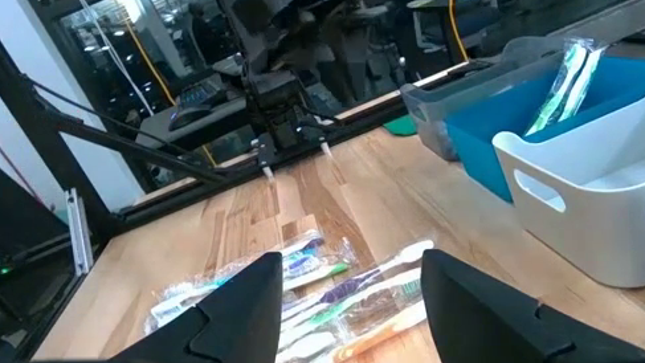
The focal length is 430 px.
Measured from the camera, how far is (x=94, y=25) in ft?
11.378

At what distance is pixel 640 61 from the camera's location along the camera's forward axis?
42.1cm

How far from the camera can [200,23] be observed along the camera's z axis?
3.535m

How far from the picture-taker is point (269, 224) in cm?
57.1

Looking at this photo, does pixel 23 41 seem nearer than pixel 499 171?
No

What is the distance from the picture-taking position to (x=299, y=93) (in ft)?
2.413

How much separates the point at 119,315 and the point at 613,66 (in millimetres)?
616

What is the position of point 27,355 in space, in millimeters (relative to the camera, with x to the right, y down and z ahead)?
(-356, 210, 501)

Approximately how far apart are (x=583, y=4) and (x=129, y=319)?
14.745 feet

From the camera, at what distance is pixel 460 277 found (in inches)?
3.40

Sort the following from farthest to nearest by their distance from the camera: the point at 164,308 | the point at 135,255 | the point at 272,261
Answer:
the point at 135,255 → the point at 164,308 → the point at 272,261

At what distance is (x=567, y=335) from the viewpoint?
0.063 meters

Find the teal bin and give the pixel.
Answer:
(486, 134)

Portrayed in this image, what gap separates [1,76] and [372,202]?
1.879 feet

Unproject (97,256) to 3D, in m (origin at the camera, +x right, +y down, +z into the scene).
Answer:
(-0.379, 0.126, 0.710)

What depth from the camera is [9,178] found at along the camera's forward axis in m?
3.121

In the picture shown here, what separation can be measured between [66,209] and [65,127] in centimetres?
14.8

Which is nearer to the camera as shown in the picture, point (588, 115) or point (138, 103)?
point (588, 115)
